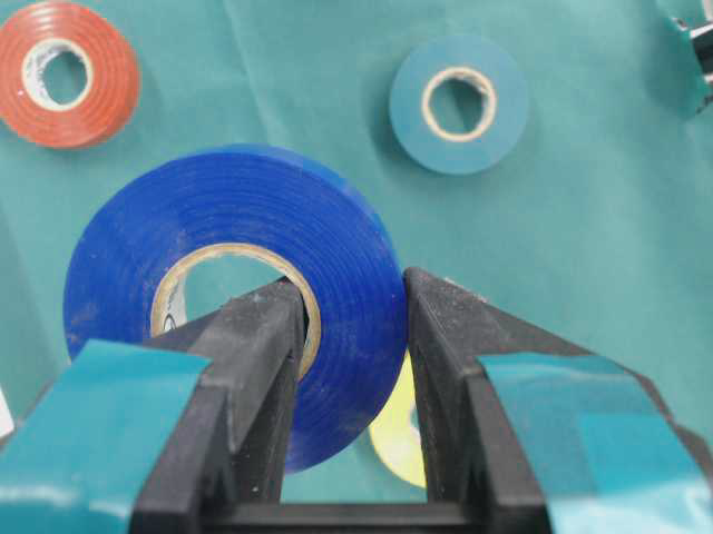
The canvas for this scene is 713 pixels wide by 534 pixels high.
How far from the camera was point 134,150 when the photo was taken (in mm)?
388

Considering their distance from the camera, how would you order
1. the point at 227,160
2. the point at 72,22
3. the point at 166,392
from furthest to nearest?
1. the point at 72,22
2. the point at 227,160
3. the point at 166,392

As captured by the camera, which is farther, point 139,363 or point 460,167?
point 460,167

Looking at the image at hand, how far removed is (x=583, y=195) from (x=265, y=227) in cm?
28.4

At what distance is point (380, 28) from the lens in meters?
0.38

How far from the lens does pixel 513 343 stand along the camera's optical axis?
109mm

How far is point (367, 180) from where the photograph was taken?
0.39 m

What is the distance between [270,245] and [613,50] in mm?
304

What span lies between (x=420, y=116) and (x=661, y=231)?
0.15 m

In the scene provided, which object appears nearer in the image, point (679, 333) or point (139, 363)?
point (139, 363)

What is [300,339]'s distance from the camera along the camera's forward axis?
147 mm

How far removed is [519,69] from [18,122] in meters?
0.26

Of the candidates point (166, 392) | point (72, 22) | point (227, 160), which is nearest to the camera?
point (166, 392)

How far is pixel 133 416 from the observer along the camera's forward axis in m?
0.08

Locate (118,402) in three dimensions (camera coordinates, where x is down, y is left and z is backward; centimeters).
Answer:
(1.6, 2.6, -8.1)

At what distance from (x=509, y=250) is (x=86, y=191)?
0.772 feet

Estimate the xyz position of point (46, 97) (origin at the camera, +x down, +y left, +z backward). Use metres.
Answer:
(-0.088, 0.160, -0.376)

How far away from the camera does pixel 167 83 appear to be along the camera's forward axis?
0.39 meters

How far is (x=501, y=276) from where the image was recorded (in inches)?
15.36

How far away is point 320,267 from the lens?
14.6 cm

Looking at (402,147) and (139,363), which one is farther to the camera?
(402,147)

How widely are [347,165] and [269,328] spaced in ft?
0.91

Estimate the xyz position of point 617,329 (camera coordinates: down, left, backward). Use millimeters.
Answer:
(38, -150, -391)
